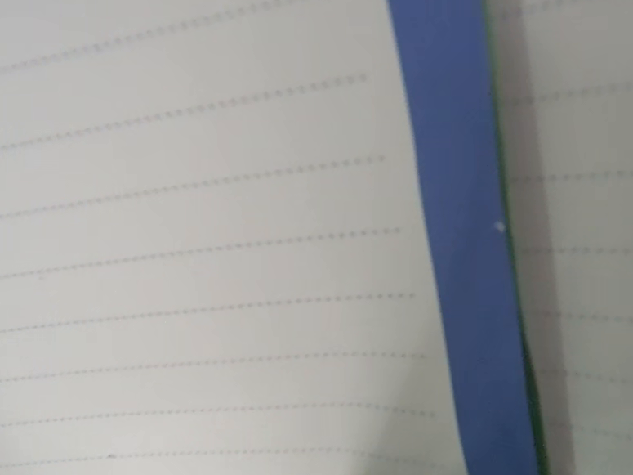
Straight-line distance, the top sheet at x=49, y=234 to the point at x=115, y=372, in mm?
25 millimeters
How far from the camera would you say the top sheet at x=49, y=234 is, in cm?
10.0 centimeters
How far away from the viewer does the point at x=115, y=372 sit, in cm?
10.7 centimeters
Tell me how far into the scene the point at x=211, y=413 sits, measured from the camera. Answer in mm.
103 millimeters
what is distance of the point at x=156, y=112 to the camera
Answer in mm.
85 millimeters
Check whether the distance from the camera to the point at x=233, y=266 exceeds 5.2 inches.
no
